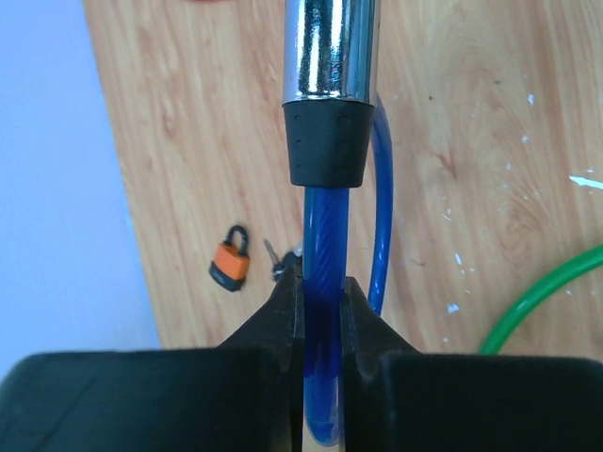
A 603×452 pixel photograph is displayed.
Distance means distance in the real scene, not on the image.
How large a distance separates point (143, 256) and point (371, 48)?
59.7cm

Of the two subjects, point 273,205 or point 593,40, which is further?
point 273,205

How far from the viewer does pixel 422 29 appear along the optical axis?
1.000 ft

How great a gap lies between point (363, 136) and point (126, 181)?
1.968ft

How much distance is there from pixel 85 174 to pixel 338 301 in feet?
1.968

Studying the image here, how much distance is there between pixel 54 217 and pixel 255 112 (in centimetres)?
33.6

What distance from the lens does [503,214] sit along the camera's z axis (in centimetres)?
28.5

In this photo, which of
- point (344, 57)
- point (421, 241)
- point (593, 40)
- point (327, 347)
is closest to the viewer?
point (344, 57)

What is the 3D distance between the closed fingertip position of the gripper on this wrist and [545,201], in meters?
0.199

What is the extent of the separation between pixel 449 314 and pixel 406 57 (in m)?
0.208

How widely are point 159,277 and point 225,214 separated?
189 millimetres

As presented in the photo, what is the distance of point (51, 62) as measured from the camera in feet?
1.977

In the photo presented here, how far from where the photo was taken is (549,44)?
251 millimetres

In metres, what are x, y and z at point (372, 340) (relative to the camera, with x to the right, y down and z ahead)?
(0.015, 0.024, 0.084)

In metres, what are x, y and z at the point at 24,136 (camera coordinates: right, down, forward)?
(-0.366, -0.119, 0.564)

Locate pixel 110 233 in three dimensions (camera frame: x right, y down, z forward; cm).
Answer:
(-28.1, 1.1, 62.2)

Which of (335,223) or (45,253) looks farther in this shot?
(45,253)

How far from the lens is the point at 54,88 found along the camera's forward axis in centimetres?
59.9

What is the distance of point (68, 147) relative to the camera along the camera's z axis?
59.9 cm

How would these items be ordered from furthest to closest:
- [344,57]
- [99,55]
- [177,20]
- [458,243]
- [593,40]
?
[99,55]
[177,20]
[458,243]
[593,40]
[344,57]

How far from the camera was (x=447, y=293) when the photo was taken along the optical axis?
1.056 ft

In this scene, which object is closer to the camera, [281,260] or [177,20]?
[281,260]

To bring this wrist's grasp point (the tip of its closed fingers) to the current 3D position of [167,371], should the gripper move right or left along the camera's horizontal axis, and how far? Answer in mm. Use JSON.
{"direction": "left", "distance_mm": 21}

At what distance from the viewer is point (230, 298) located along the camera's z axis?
509 mm

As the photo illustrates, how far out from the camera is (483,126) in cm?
28.6

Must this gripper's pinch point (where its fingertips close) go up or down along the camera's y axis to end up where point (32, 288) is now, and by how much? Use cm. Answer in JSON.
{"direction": "down", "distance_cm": 6.0}

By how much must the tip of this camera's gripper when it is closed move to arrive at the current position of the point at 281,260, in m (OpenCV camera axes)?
(-0.031, 0.017, 0.291)
